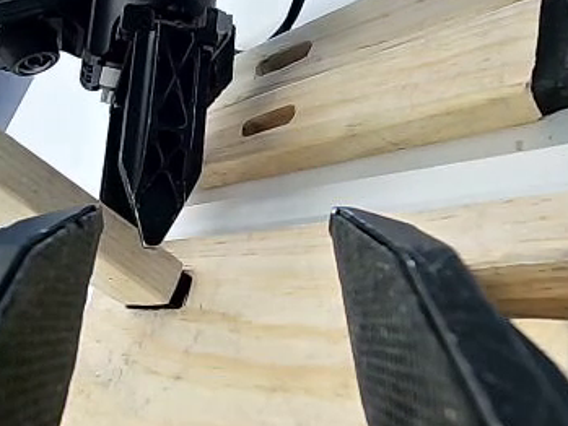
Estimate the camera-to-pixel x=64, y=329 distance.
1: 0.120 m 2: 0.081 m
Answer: 2
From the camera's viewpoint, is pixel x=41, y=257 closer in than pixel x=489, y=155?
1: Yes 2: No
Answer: 1
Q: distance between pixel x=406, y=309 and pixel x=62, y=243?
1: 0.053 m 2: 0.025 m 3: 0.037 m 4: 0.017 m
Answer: 1
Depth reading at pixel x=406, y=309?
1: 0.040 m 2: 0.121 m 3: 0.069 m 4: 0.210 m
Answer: 3
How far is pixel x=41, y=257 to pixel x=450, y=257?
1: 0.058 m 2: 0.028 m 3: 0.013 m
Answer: 1
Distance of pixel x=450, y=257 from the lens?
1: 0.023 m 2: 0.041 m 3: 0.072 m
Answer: 3
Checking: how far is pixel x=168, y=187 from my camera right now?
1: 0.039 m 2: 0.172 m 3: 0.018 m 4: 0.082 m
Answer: 2
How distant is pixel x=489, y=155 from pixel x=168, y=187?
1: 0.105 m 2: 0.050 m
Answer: 1
